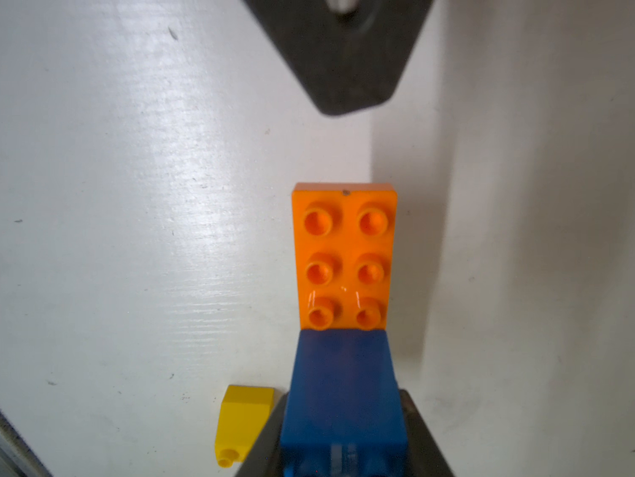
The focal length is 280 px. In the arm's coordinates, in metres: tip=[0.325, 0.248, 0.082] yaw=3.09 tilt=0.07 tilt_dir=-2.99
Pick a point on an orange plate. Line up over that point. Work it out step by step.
Orange plate: at (345, 249)
Going straight down, the gripper lands at: (338, 412)
Gap right in the image ~ 0.004 m
Gap up in the image ~ 0.047 m
Image right, in the arm's axes = (cos(yaw), sin(yaw)) = (cos(3.09), sin(3.09)) = (-0.999, 0.052)
Image up, in the arm's axes = (-sin(yaw), cos(yaw)) = (-0.052, -0.999)
Move = gap right * image right + gap up * image up = 0.004 * (-0.999, 0.052) + 0.047 * (-0.052, -0.999) = (-0.006, -0.047) m
Target = tip + move = (0.325, 0.248) + (-0.006, -0.047) = (0.319, 0.201) m
Length of the move = sqrt((-0.006)**2 + (-0.047)**2) = 0.047 m
Lined up already (within 0.02 m)? 0.047 >= 0.02, so no
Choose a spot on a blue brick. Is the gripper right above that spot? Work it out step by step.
Blue brick: at (342, 395)
Going straight down, the gripper lands at: (338, 412)
Gap right in the image ~ 0.001 m
Gap up in the image ~ 0.018 m
Image right, in the arm's axes = (cos(yaw), sin(yaw)) = (cos(3.09), sin(3.09)) = (-0.999, 0.052)
Image up, in the arm's axes = (-sin(yaw), cos(yaw)) = (-0.052, -0.999)
Move = gap right * image right + gap up * image up = 0.001 * (-0.999, 0.052) + 0.018 * (-0.052, -0.999) = (-0.002, -0.018) m
Target = tip + move = (0.325, 0.248) + (-0.002, -0.018) = (0.323, 0.230) m
Length of the move = sqrt((-0.002)**2 + (-0.018)**2) = 0.018 m
Lined up (within 0.02 m)? 0.018 < 0.02, so yes
